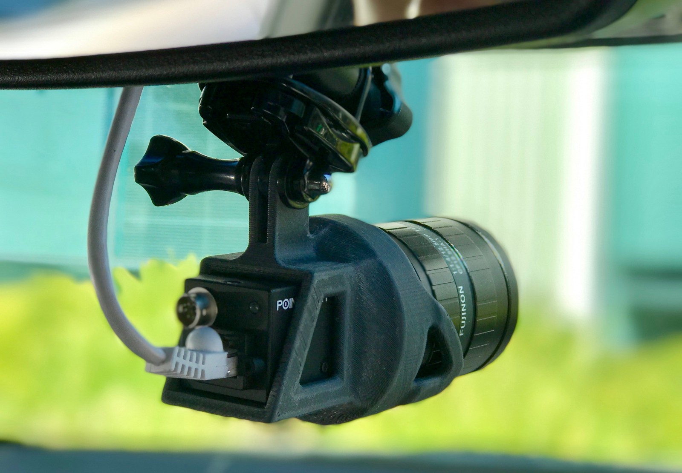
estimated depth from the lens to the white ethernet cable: 23.9 cm
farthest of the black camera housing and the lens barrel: the lens barrel
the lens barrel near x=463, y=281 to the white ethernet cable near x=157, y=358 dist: 10.0 cm
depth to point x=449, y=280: 29.6 cm
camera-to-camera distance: 25.1 cm
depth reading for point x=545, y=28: 17.2 cm
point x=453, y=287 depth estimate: 29.7 cm
